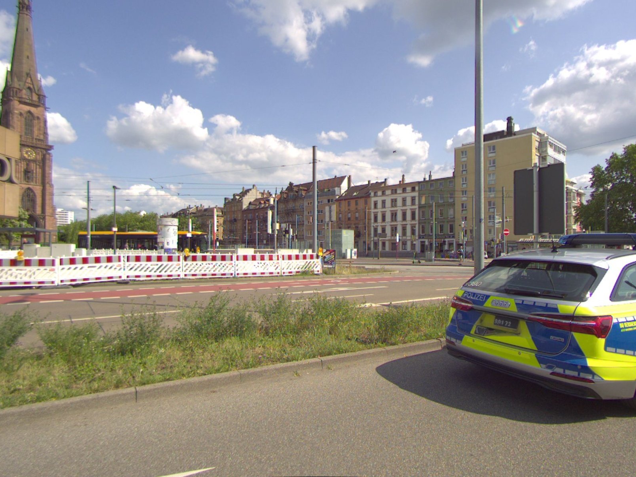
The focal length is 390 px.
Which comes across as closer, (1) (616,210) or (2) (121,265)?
(2) (121,265)

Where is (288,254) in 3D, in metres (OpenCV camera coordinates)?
(-1.39, 0.74, 18.27)

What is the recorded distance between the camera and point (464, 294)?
4085mm

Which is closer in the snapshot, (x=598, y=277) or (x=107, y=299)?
(x=598, y=277)

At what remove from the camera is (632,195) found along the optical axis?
6698cm

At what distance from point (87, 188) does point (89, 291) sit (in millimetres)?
27838

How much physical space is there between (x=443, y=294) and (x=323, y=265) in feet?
53.0

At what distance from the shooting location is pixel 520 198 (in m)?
9.72

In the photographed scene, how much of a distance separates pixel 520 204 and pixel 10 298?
1347 cm

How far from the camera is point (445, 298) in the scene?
4230 mm

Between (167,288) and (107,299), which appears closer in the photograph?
(107,299)

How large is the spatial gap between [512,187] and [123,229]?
3585cm

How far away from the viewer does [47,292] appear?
11.6m

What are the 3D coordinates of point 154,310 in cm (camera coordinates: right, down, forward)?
(-374, 158, 897)

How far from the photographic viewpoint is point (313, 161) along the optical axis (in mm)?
23114

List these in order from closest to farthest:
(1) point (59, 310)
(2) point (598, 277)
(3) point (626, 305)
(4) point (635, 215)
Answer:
(2) point (598, 277)
(3) point (626, 305)
(1) point (59, 310)
(4) point (635, 215)

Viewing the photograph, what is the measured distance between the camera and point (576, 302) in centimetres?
335

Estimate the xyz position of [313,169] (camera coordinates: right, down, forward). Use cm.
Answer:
(-26, -386, 2300)

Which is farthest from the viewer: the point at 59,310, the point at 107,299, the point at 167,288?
the point at 167,288

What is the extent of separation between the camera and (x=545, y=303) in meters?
3.56

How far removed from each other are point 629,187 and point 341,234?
52.6 m

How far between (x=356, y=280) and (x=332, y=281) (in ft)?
3.78

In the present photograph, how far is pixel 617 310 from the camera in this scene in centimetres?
340
